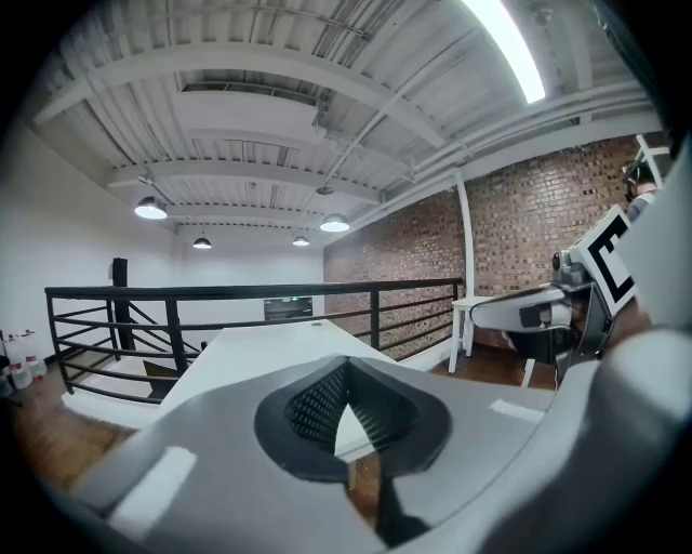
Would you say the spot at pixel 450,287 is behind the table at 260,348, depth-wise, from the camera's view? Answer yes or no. Yes.
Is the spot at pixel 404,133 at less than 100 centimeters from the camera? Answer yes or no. No.
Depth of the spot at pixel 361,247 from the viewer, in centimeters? Estimated at 448.6 centimeters.
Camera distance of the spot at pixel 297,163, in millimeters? Its depth is about 2589 millimeters.
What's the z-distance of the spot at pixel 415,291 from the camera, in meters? The depth is 2.927 meters.
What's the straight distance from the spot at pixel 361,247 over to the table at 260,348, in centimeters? It comes to 415.3 centimeters.
